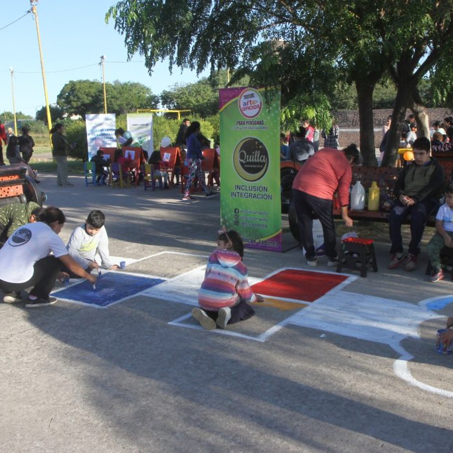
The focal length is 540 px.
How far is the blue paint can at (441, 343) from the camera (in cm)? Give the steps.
Edge pixels: (444, 328), (444, 354)
Real span ≈ 21.9 cm
Span in pixels = 354 − 328 = 26 px
Distance from the camera = focal length × real span ÷ span in pixels = 540 × 21.9 ÷ 26 = 454.8 cm
